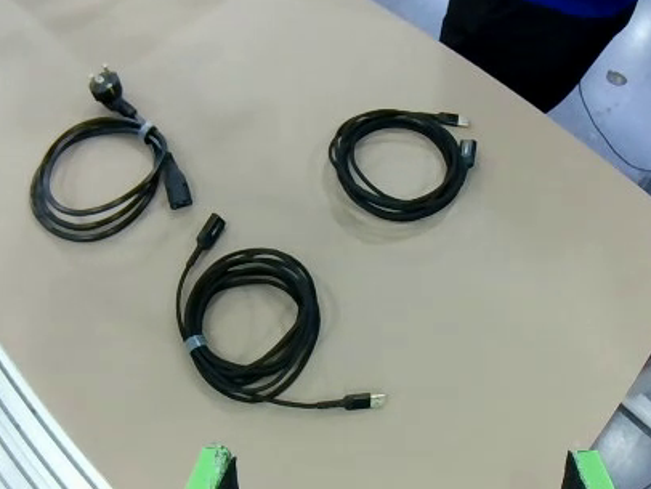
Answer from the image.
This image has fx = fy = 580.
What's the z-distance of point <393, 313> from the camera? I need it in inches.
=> 20.8 in
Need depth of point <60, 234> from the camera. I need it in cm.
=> 56.1 cm
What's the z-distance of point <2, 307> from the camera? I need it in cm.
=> 53.1 cm
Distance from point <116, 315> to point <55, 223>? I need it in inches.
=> 5.1 in
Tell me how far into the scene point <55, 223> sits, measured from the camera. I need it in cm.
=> 56.8 cm
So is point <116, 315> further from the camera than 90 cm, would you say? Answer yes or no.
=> no
